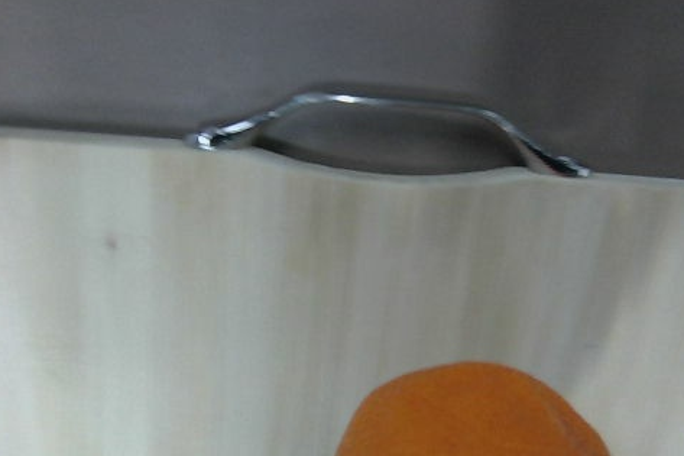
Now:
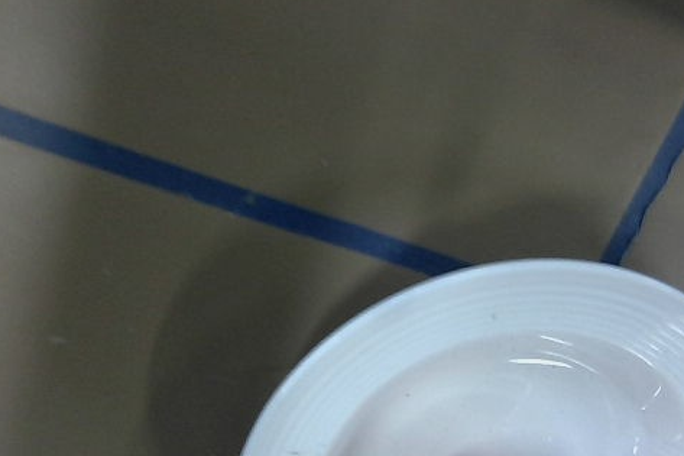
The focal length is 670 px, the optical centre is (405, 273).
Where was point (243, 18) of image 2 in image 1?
out of view
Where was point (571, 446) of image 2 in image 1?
out of view
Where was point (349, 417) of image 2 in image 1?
out of view
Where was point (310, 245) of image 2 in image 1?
out of view
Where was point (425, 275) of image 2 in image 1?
out of view
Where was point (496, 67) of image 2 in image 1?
out of view
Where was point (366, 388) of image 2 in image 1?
out of view
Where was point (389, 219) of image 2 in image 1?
out of view
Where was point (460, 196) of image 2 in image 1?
out of view
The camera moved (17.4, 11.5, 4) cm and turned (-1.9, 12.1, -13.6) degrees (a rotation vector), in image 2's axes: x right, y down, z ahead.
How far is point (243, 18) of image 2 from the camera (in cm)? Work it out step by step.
Match in image 1: out of view, so can't triangulate
Estimated depth ≈ 22.2 cm
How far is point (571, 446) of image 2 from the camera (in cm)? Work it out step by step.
Match in image 1: out of view, so can't triangulate
Estimated depth ≈ 30.7 cm
